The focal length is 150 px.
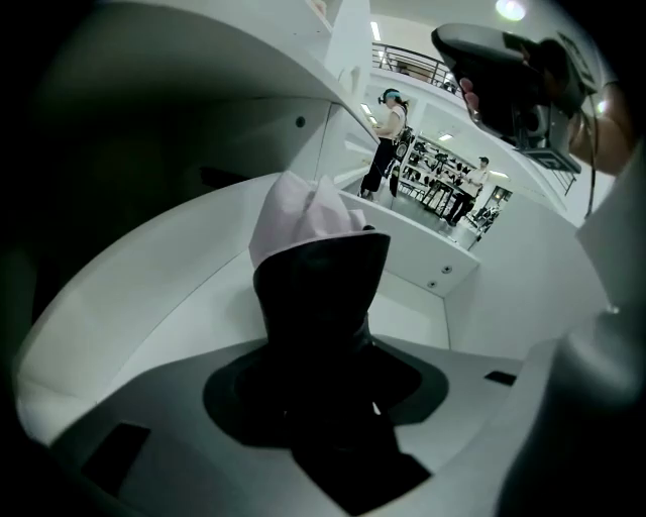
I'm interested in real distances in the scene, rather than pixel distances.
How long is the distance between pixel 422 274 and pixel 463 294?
0.065 metres

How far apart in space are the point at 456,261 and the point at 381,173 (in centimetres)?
179.0

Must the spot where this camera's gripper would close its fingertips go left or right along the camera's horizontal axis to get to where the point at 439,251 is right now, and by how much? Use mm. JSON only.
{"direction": "right", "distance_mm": 140}

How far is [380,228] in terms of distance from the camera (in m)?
0.184

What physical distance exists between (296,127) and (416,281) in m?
0.272

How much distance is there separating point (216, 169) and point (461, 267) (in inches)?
18.00

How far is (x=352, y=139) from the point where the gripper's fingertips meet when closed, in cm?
36.4

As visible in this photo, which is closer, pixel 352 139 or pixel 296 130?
pixel 296 130

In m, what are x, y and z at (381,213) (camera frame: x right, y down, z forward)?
(0.070, -0.055, 0.174)

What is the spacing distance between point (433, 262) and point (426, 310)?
6.6 centimetres

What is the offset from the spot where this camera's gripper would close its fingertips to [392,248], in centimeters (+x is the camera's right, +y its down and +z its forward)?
(8.3, -6.6, 8.2)

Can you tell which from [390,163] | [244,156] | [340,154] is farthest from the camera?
[390,163]

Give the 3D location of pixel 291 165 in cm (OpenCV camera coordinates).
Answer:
(-4.5, -13.1, 19.1)

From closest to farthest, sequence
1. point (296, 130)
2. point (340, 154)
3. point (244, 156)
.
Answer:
point (296, 130)
point (244, 156)
point (340, 154)

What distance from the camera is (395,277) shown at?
20.9cm

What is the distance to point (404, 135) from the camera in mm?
1241

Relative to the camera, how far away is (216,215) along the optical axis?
115 millimetres

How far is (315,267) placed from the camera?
73 millimetres

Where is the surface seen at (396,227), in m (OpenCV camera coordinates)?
(0.089, -0.038, 0.176)

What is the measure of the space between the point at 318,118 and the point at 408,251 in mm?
216

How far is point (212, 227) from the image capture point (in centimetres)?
11.5

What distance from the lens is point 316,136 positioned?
0.596 ft

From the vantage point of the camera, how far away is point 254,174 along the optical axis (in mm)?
217

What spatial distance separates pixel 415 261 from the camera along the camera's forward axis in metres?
0.188

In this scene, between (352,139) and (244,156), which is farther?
(352,139)
